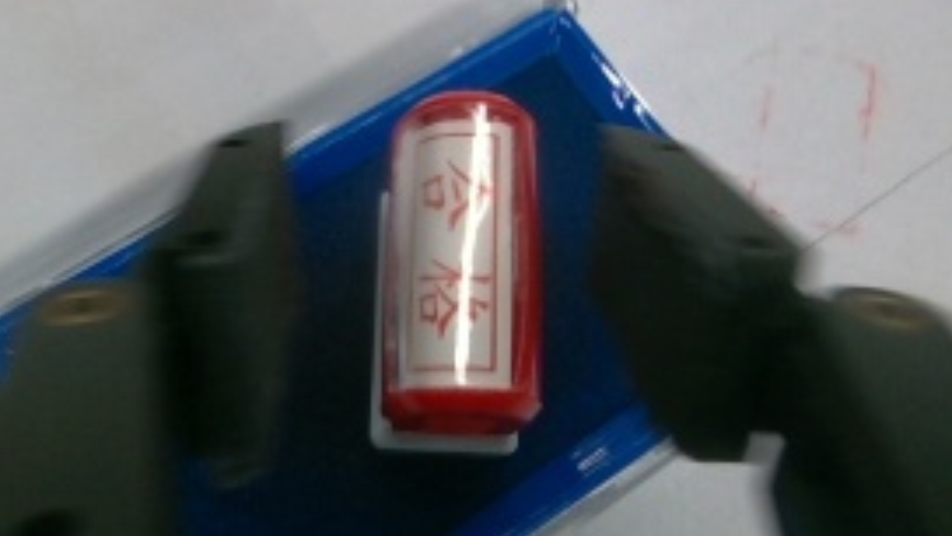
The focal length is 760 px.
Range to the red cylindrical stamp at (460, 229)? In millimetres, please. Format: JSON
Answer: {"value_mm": 103}
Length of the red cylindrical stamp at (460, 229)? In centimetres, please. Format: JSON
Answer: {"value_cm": 4.8}
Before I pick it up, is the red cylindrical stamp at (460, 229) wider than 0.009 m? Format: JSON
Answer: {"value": true}
